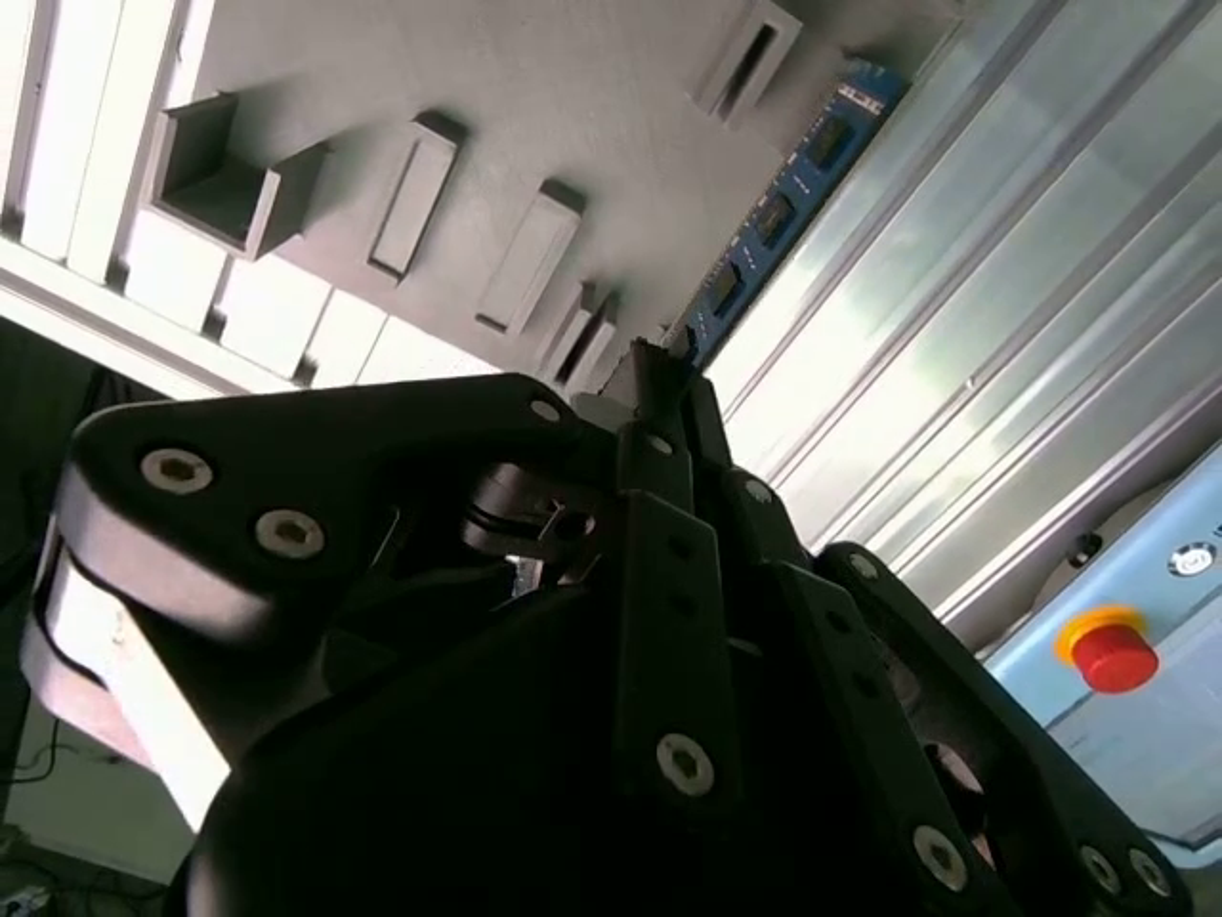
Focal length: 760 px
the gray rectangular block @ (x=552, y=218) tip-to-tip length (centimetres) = 5.7
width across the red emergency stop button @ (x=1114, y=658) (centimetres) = 2.7
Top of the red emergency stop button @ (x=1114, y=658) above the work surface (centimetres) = 6.3
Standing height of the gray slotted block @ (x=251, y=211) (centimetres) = 3.7
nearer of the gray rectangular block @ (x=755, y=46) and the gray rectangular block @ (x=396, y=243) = gray rectangular block @ (x=755, y=46)
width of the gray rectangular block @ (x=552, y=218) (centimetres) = 1.8
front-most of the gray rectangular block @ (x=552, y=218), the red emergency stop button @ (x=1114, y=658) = gray rectangular block
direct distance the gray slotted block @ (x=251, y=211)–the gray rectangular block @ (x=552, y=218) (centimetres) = 10.4
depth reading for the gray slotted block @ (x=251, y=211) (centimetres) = 25.9
